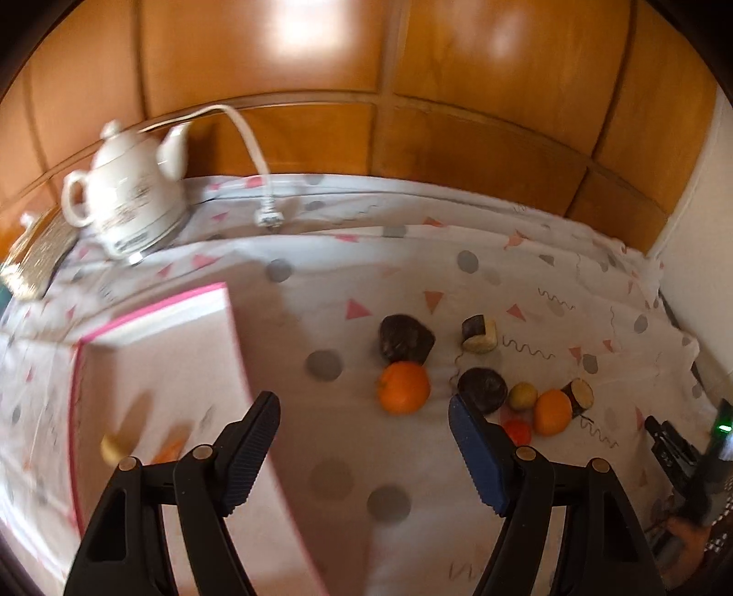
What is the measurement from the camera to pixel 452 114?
0.31 meters

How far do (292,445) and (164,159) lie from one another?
363mm

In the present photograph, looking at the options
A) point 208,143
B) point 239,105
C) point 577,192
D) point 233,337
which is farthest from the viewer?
point 577,192

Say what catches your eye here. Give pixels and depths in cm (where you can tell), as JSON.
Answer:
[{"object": "small yellowish round fruit", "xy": [115, 447]}, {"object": "white cord", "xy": [250, 142]}, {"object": "small red fruit", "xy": [518, 431], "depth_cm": 18.1}, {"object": "small yellow-green fruit", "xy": [523, 394], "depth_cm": 20.5}, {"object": "large orange", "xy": [403, 386], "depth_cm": 18.6}, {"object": "patterned tablecloth", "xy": [527, 284], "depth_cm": 32.1}]

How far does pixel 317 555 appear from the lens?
0.13 m

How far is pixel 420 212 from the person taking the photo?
364mm

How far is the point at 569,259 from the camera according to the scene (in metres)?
0.33

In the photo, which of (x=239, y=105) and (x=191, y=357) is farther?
(x=239, y=105)

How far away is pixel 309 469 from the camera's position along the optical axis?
6.75 inches

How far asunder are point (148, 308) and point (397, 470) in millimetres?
257

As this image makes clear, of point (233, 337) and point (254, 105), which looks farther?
point (254, 105)

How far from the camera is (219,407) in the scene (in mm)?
188

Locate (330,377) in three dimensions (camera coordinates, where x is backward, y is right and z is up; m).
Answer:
(-0.217, -0.026, -0.046)

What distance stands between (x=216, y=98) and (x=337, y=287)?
0.34m

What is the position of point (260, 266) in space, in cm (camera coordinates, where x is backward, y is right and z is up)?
(-27.9, -10.9, 5.6)

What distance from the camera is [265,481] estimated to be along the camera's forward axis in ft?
0.53

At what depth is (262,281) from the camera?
27.1cm

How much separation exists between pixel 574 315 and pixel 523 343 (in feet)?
0.40
